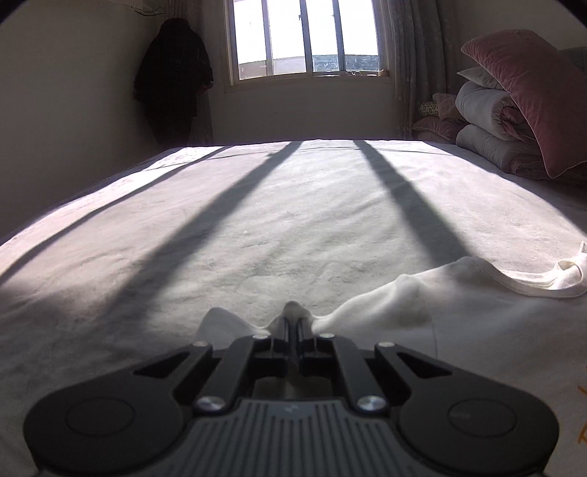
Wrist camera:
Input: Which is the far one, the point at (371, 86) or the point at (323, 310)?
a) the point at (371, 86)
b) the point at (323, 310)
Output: a) the point at (371, 86)
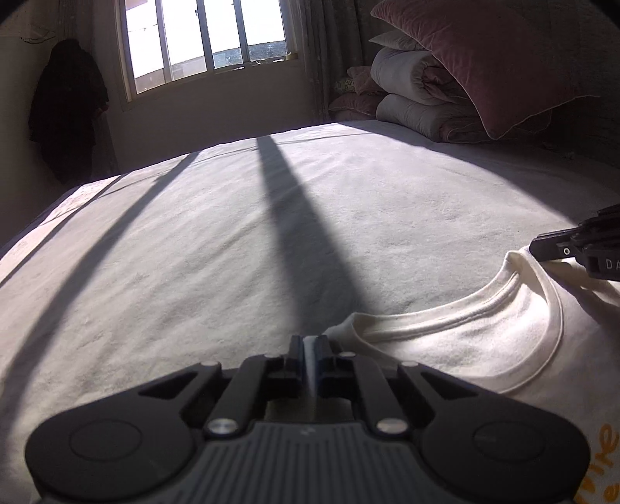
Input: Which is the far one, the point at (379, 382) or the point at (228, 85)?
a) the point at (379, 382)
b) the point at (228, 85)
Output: b) the point at (228, 85)
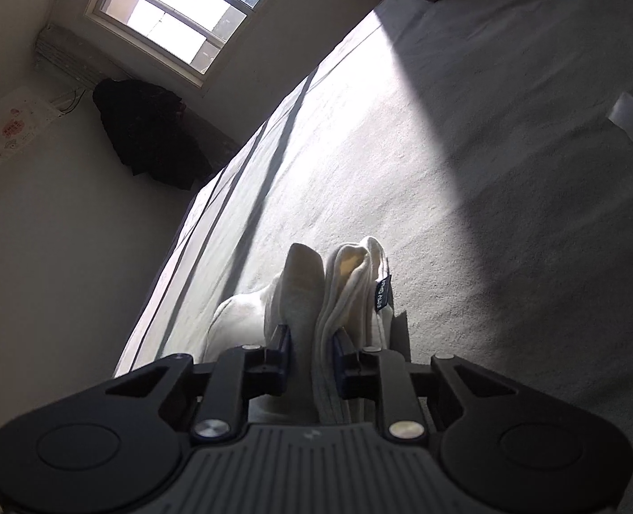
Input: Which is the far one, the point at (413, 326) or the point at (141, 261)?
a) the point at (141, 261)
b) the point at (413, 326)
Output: a) the point at (141, 261)
